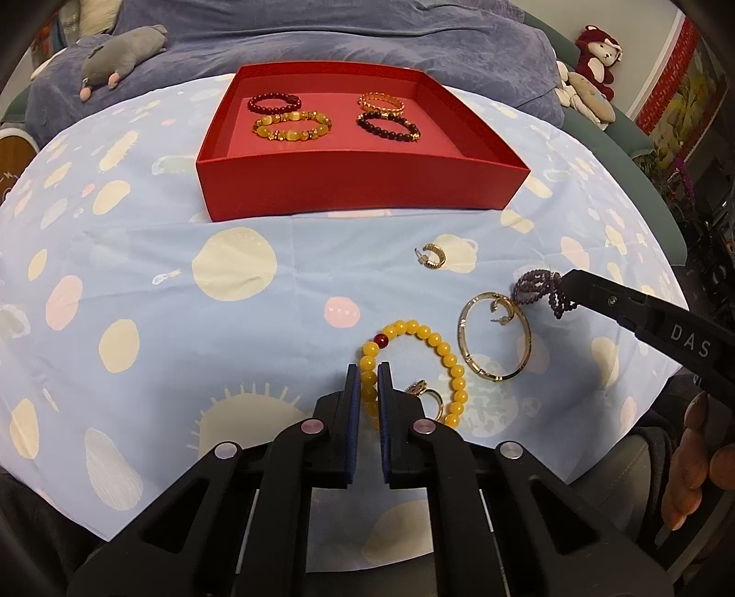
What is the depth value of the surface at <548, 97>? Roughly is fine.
83 cm.
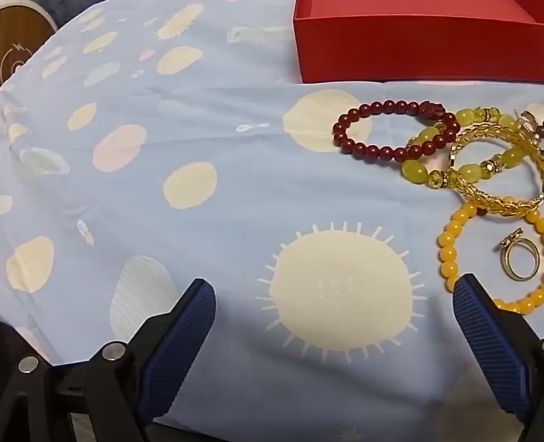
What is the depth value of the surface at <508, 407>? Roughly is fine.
6 cm.
